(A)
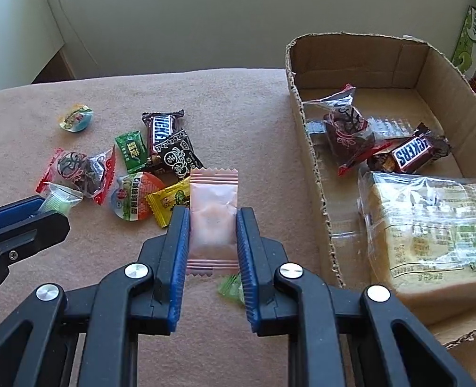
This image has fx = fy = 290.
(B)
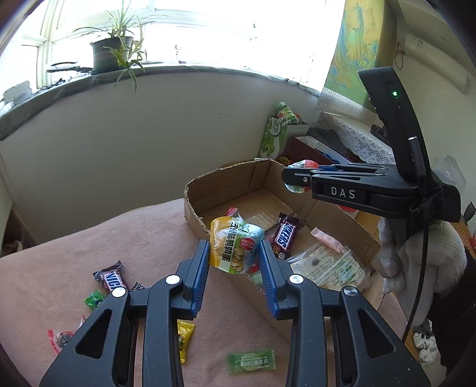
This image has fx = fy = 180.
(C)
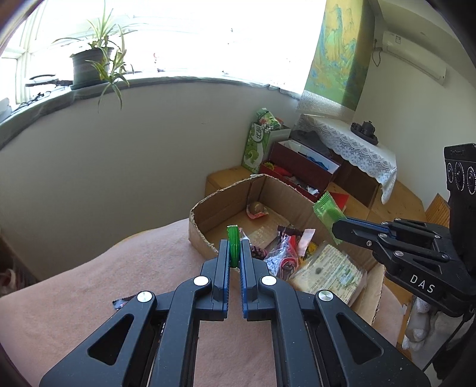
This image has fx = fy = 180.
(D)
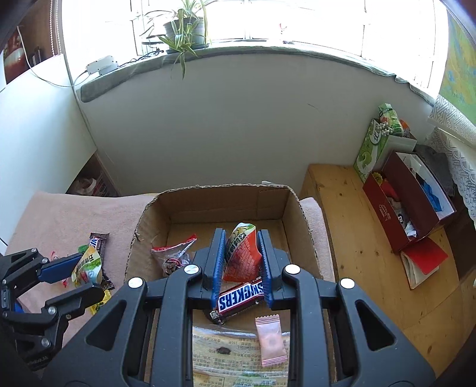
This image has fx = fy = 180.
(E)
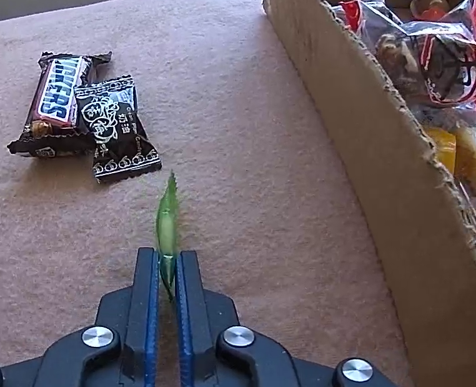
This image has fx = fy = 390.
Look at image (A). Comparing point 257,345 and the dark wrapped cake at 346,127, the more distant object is the dark wrapped cake at 346,127.
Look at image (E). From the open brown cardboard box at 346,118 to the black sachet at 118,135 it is 0.093 m.
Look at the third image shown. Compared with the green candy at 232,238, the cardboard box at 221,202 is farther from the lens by 0.152 m.
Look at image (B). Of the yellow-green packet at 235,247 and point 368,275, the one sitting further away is point 368,275.
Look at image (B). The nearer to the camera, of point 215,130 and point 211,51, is point 215,130.
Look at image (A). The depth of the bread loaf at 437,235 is 0.152 m.
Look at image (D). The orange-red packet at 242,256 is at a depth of 0.096 m.
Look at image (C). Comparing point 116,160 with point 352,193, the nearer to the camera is point 116,160.
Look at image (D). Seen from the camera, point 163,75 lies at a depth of 0.460 m.
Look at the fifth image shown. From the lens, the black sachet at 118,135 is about 0.155 m away.
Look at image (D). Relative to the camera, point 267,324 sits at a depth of 0.126 m.
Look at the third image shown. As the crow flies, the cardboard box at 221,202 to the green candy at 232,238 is 0.154 m.
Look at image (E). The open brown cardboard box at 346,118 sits 0.140 m from the camera.
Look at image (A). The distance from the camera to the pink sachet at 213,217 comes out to 0.125 m.
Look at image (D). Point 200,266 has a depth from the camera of 0.081 m.
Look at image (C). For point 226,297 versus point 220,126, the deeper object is point 220,126.
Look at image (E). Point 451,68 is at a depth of 0.119 m.
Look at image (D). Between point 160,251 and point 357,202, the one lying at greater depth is point 357,202.
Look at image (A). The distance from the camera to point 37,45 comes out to 0.565 m.
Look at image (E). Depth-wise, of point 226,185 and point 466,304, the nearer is point 466,304.
